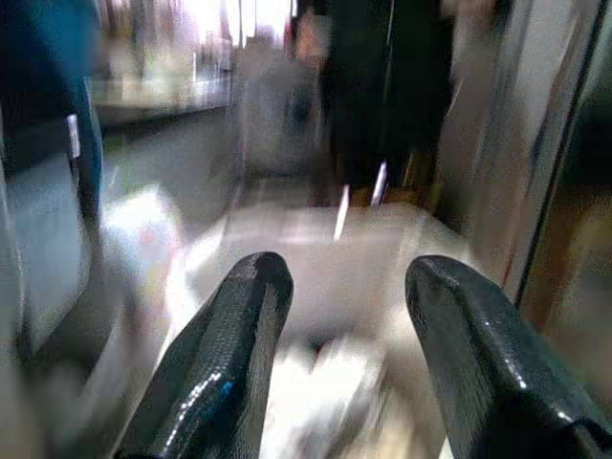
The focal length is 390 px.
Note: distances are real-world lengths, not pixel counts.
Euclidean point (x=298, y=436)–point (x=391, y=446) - 13.2 centimetres
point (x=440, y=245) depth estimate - 50.3 centimetres
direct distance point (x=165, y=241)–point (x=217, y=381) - 62.5 centimetres
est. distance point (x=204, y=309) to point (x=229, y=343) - 1.2 centimetres
